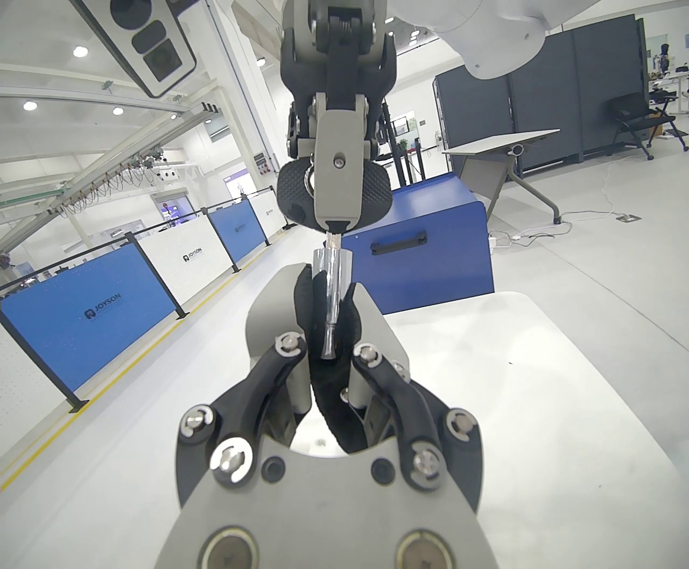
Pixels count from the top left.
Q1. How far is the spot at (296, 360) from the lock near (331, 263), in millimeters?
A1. Somewhere around 49 mm.

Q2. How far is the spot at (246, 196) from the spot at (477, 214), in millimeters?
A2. Somewhere around 5071 mm.

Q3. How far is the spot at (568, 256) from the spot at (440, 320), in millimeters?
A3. Somewhere around 1721 mm.

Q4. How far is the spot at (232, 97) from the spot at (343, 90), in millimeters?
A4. Somewhere around 5599 mm.

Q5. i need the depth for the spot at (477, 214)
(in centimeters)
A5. I'd estimate 56.6 cm.

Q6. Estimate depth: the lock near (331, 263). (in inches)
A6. Roughly 4.5 in.

